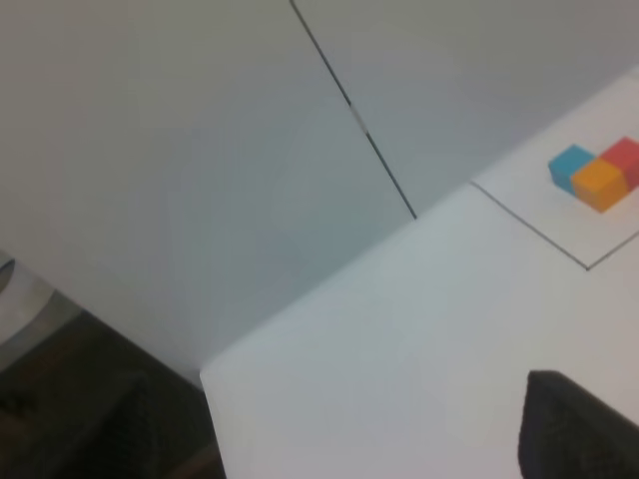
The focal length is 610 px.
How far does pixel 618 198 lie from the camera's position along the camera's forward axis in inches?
27.71

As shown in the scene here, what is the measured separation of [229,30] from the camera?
2.100 feet

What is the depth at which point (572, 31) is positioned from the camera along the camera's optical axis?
79.6 centimetres

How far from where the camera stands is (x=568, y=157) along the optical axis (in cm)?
76.8

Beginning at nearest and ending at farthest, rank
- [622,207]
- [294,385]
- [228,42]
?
[228,42] < [622,207] < [294,385]

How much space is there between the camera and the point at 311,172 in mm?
773

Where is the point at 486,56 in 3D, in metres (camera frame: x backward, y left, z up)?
(-0.773, -0.213, 0.227)

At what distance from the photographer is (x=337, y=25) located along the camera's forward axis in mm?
682

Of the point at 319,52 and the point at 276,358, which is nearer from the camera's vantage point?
the point at 319,52

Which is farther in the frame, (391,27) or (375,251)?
(375,251)

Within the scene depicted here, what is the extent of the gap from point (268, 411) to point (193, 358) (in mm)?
159

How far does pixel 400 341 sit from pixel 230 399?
257 mm

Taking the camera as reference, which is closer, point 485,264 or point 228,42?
point 228,42

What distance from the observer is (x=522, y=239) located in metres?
0.750

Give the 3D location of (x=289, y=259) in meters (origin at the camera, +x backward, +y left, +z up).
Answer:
(-0.840, 0.041, -0.033)

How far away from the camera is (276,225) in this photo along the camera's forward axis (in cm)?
80.0

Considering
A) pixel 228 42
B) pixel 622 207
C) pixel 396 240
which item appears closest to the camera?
pixel 228 42

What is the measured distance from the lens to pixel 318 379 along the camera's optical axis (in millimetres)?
773

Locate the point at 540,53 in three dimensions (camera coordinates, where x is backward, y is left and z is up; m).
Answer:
(-0.797, -0.289, 0.238)

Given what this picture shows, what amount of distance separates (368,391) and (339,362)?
0.066 m

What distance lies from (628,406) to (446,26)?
0.460 metres

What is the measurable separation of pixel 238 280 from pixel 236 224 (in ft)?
0.305

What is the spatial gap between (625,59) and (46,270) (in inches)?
31.72
